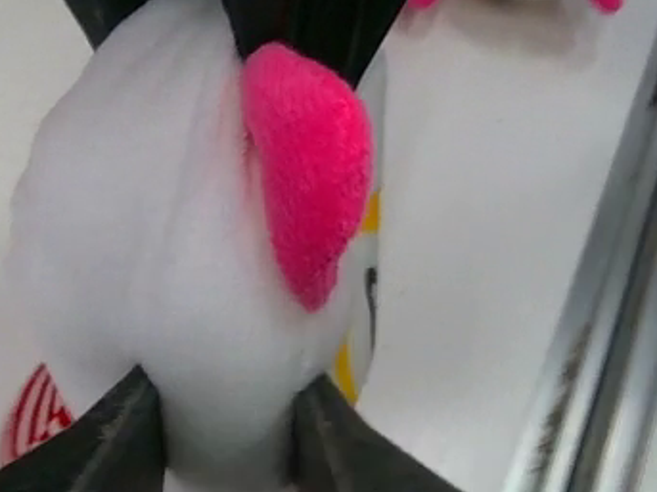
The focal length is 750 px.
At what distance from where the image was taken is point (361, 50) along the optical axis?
0.133 m

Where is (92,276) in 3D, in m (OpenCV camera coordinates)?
(-0.040, 0.005, 0.123)

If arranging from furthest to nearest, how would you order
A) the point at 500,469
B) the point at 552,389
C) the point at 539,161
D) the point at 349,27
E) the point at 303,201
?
1. the point at 539,161
2. the point at 552,389
3. the point at 500,469
4. the point at 349,27
5. the point at 303,201

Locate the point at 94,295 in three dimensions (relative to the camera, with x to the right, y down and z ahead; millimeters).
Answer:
(-40, 8, 124)

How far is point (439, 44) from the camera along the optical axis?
0.452 m

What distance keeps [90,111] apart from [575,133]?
0.371 meters

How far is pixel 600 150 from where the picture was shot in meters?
0.447

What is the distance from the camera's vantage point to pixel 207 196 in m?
0.116

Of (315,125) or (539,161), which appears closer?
(315,125)

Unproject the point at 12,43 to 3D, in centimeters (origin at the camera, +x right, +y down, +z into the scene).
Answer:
(-16.5, -10.6, 38.4)

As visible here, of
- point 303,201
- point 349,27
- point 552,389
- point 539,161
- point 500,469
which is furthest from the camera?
point 539,161

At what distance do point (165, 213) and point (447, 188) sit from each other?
0.306 meters

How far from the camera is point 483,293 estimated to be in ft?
1.272

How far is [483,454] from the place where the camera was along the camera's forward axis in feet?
1.150

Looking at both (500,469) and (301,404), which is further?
(500,469)

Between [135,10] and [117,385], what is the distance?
0.069 metres

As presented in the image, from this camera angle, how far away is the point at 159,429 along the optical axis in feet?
0.417

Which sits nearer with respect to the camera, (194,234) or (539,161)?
(194,234)

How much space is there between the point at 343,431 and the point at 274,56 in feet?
0.188

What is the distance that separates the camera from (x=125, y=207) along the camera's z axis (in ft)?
0.393

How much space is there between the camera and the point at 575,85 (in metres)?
0.464

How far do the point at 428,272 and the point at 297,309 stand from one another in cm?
27.2

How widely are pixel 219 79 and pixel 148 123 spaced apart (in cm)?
1.4
